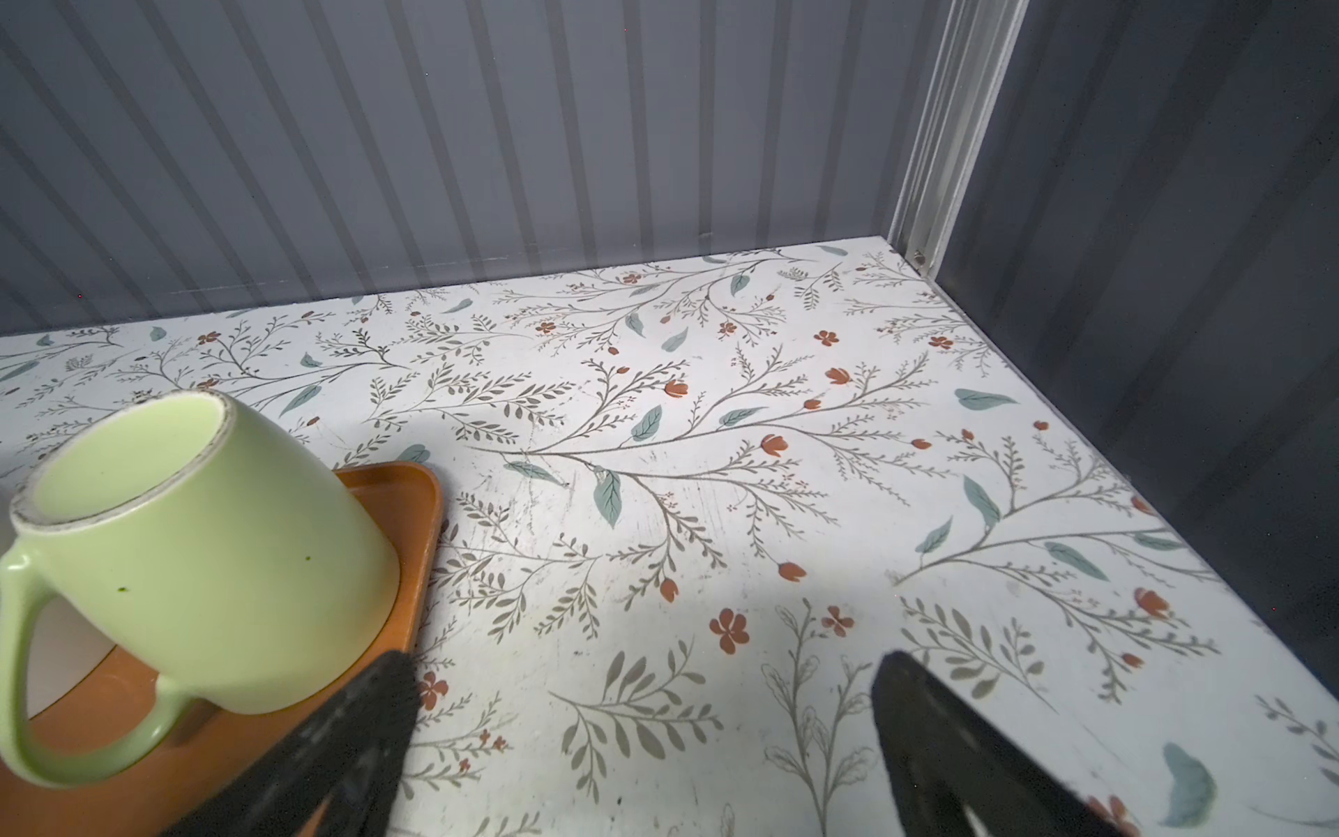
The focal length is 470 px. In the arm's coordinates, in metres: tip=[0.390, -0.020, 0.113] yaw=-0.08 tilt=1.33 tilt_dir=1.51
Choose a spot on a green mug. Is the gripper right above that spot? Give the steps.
Green mug: at (203, 543)
Where the gripper would land: (668, 809)
Offset right in the image ~ -0.140 m
Offset up in the image ~ 0.044 m
Image right, in the arm's axes = (cos(yaw), sin(yaw)) = (cos(-0.08), sin(-0.08)) = (0.997, -0.080)
Image up, in the arm's axes = (-sin(yaw), cos(yaw)) = (0.080, 0.997)
Move = offset right * image right + offset up * image up = -0.140 * (0.997, -0.080) + 0.044 * (0.080, 0.997) = (-0.136, 0.055) m
Target = tip + move = (0.390, -0.020) + (-0.136, 0.055) = (0.254, 0.035) m
Length of the move = sqrt((-0.136)**2 + 0.055**2) = 0.147 m
Lined up (within 0.02 m)? 0.147 >= 0.02, so no
